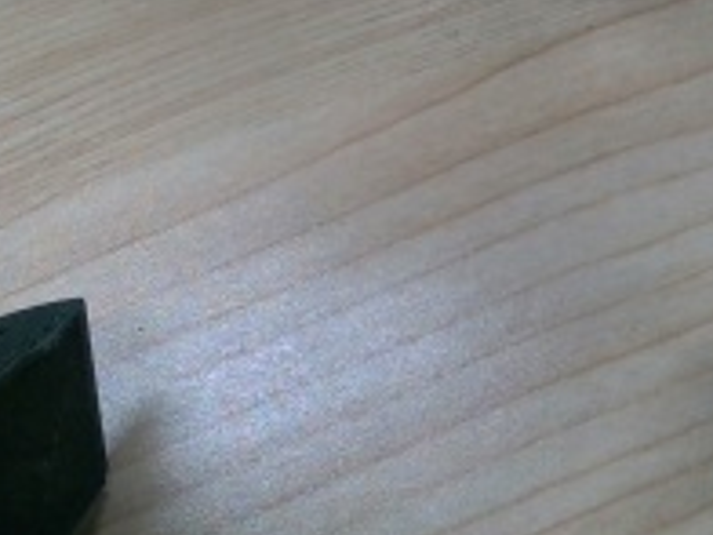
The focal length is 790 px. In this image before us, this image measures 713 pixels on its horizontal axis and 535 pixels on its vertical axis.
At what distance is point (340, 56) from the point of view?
10.3 centimetres

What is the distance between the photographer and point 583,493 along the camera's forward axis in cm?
7.6

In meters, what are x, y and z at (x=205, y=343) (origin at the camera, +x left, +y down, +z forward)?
(0.016, 0.008, 0.084)

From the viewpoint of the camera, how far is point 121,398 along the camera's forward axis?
0.268 feet

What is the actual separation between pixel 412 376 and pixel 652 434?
25 mm

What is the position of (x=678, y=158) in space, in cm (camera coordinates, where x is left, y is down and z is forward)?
(-3.9, -1.3, 9.4)

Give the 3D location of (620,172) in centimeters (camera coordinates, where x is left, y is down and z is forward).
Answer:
(-3.1, -1.1, 9.4)

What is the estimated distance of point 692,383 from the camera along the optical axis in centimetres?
8.1

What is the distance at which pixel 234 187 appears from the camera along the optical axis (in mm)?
94

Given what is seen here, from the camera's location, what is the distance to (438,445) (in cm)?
7.8

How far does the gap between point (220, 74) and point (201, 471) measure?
51mm

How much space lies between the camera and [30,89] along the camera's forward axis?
10.1 cm

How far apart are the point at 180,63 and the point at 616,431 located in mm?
69

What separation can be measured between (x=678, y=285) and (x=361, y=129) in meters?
0.04

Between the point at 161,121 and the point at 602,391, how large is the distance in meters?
0.06

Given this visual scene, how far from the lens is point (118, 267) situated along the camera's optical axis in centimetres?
8.9

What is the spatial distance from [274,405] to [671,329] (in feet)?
0.14

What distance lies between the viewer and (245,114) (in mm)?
99
